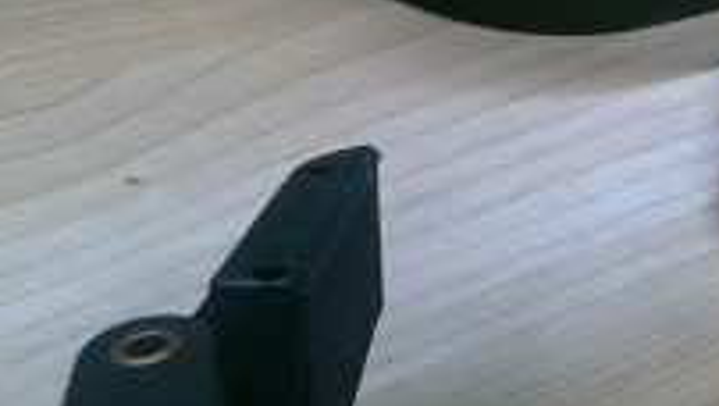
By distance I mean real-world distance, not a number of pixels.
<question>need distance the spot at (19,233) to the spot at (133,62)
Tell me briefly.</question>
<answer>roughly 4.0 centimeters</answer>
<question>Report the depth value at the spot at (133,62). Answer in a sentence.</question>
<answer>The spot at (133,62) sits about 16.3 centimeters away.</answer>
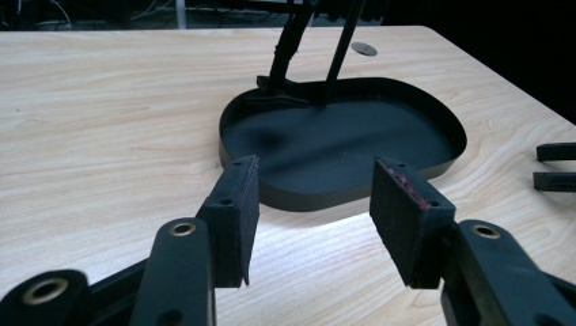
<question>need distance the spot at (285,177) to the spot at (116,258)
Tell me briefly.</question>
<answer>roughly 15.5 centimeters</answer>
<question>Report the depth value at the spot at (285,177). Answer in a sentence.</question>
<answer>The spot at (285,177) sits about 29.0 centimeters away.</answer>
